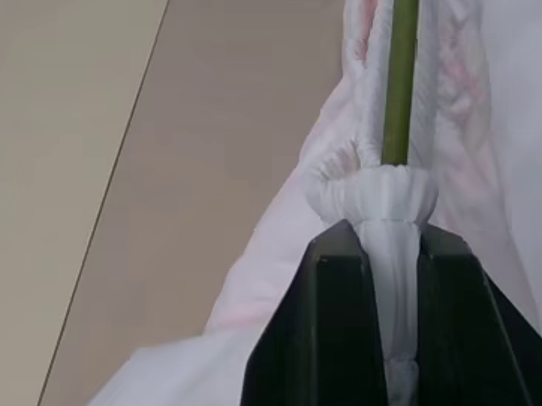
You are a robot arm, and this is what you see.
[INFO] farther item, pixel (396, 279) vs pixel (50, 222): Pixel (50, 222)
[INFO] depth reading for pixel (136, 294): 0.304 m
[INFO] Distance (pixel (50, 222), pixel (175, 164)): 0.083 m
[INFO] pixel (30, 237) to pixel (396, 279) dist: 0.315 m
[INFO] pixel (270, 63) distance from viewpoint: 0.351 m
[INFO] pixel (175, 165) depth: 0.339 m
